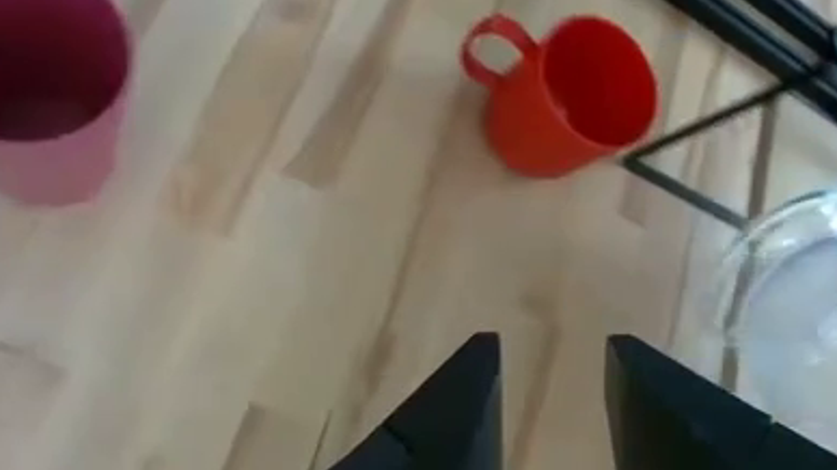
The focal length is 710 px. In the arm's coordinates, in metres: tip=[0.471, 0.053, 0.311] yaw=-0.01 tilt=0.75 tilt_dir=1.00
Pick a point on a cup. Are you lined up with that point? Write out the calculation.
Cup: pixel (5, 31)
Where the gripper would land if lowered straight down: (270, 409)
Offset right in the picture ≈ -0.134 m
Offset up in the picture ≈ 0.153 m
Picture right, in the arm's axes = (cos(yaw), sin(yaw)) = (cos(-0.01), sin(-0.01)) = (1.000, -0.010)
Picture up, in the arm's axes = (-sin(yaw), cos(yaw)) = (0.010, 1.000)
Move = offset right * picture right + offset up * picture up = -0.134 * (1.000, -0.010) + 0.153 * (0.010, 1.000) = (-0.132, 0.154) m
Goal = tip + move = (0.471, 0.053) + (-0.132, 0.154) = (0.339, 0.207) m
Distance to move = sqrt((-0.132)^2 + 0.154^2) = 0.203 m
Lined up (within 0.02 m)? 0.203 >= 0.02, so no
